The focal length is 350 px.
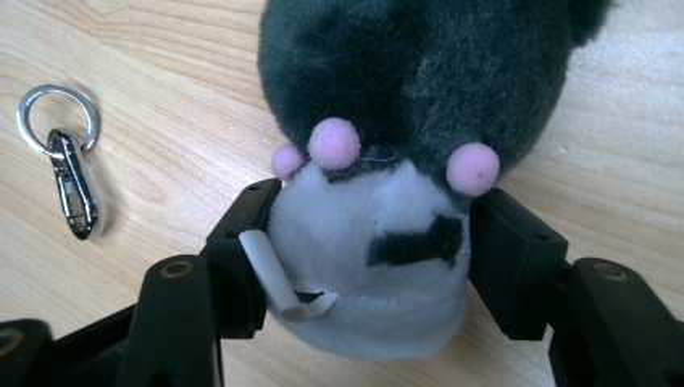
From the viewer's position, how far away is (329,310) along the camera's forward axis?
0.255 feet

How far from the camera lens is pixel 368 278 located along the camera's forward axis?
75 mm

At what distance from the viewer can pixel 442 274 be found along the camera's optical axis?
0.254 ft

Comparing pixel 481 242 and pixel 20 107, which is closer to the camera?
pixel 481 242

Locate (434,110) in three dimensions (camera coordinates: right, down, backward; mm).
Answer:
(19, -17, -69)

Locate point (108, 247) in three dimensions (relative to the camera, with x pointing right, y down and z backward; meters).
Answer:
(-0.099, 0.023, -0.149)

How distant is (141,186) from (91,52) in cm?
6.1

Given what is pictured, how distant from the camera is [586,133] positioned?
99 millimetres

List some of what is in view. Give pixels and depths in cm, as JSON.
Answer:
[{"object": "clip", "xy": [65, 173], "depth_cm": 14.4}, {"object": "plush toy", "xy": [404, 121], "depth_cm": 7.1}]

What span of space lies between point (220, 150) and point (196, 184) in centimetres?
1.7

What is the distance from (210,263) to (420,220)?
0.148ft

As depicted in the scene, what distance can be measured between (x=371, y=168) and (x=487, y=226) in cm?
3.3

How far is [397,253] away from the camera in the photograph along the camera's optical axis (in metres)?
0.073

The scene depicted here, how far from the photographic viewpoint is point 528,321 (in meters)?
0.074

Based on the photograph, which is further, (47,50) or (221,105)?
(47,50)

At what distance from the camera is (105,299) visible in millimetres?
151

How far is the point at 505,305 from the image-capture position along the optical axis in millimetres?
77

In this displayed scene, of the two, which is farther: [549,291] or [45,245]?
[45,245]
